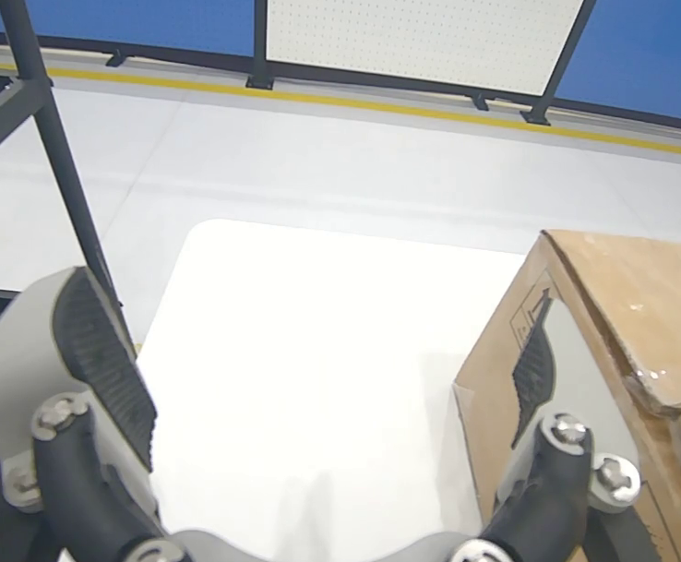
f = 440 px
> What's the depth to the point at column 570, row 27 in metres? Digits only.
2.10
> How far does the camera sit from the point at column 498, row 134 in metres? Digits only.
2.22
> Tell me the distance from the viewpoint to the point at column 67, row 91. Answer in metres. Digits only.
1.93
> Give me the depth of the point at column 422, row 137. Answer in metres. Digits only.
2.08
> What depth does the camera see the point at column 429, row 88 at in metres? Digits only.
2.31
> Next: the point at column 298, row 95 or the point at column 622, row 277, which is closer to the camera?
point at column 622, row 277
> how far away is the point at column 429, row 88 from the point at column 298, row 95
Answer in metres. Digits only.
0.69
